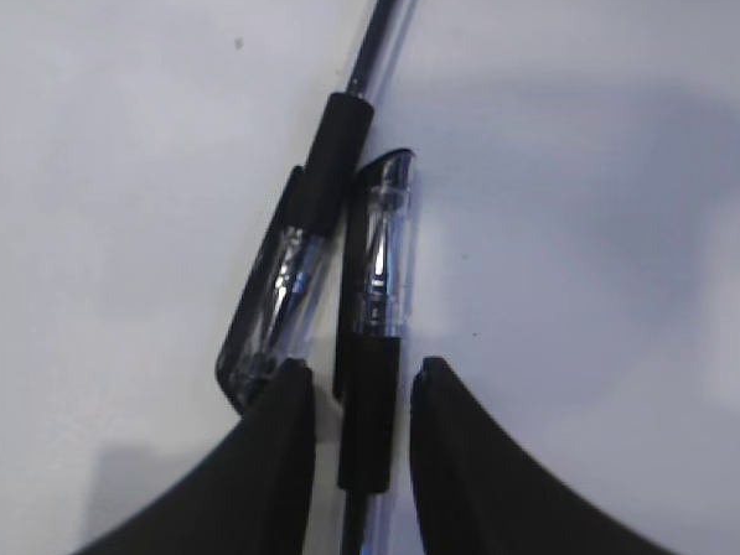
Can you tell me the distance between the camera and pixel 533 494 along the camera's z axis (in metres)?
0.075

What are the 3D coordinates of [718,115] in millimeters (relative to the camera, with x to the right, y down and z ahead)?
(78, -36, 137)

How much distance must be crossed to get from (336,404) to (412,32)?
0.270 feet

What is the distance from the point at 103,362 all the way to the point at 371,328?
0.054 meters

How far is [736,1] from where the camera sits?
14.0 centimetres

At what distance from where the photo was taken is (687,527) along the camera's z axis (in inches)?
5.03

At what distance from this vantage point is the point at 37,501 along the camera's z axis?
4.74 inches

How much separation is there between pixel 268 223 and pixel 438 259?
37mm

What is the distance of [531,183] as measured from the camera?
0.435 feet

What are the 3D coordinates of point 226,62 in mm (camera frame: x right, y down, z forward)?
(-31, -47, 131)

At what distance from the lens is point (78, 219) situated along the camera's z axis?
126 mm

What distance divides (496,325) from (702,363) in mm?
44

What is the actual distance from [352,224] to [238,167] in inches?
1.12

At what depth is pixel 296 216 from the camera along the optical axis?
0.117m

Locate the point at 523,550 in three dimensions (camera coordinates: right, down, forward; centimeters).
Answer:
(1.5, 2.7, 6.3)

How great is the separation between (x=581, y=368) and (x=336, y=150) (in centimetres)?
6.8

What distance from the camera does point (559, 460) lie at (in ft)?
0.418

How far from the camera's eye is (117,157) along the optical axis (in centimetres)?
12.7
